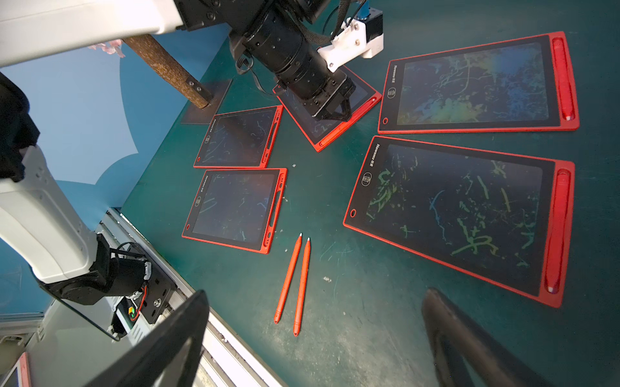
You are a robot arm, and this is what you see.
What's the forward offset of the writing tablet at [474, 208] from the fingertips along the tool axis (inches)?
6.2 inches along the approach axis.
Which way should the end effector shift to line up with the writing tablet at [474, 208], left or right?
right
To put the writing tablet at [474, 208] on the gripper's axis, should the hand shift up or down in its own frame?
You'd move down.
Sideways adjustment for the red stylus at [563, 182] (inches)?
I'd say 10.7 inches to the right.
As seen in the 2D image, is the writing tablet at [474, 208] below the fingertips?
No.
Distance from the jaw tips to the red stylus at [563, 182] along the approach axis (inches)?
5.9 inches forward.
